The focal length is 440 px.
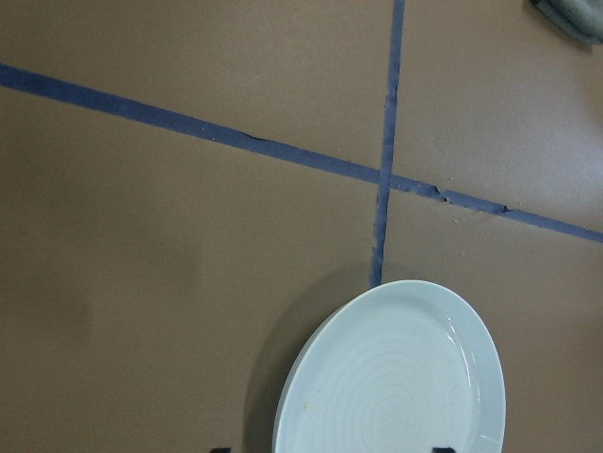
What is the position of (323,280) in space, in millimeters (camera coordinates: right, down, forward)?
(13, 32, 271)

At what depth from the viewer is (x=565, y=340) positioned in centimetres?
39.5

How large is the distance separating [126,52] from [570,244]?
1.305ft

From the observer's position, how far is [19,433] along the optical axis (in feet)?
0.625

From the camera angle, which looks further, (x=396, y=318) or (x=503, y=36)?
(x=503, y=36)

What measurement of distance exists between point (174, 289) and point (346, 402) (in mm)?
129

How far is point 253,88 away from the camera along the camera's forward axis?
9.96 inches

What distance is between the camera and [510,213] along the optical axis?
0.364 metres

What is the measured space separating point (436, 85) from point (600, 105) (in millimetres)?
233

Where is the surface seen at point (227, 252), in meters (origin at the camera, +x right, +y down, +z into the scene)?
(-0.041, 0.013, 0.242)

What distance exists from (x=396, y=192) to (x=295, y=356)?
0.426ft

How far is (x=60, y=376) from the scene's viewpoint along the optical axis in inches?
7.86

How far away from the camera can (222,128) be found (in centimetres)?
24.3

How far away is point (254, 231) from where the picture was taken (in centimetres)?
25.0

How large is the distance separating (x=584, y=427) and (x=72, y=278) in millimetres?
452

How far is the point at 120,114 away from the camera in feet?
0.710

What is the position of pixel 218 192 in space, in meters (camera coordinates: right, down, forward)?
(-0.046, -0.020, 0.240)

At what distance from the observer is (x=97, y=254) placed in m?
0.209

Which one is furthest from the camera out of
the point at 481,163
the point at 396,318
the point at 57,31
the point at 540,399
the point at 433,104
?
the point at 540,399

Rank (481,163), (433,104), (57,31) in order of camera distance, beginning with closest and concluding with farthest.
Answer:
(57,31), (433,104), (481,163)

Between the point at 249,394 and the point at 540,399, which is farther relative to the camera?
the point at 540,399

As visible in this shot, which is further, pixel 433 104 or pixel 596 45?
pixel 596 45

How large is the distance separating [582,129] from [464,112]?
0.548 ft
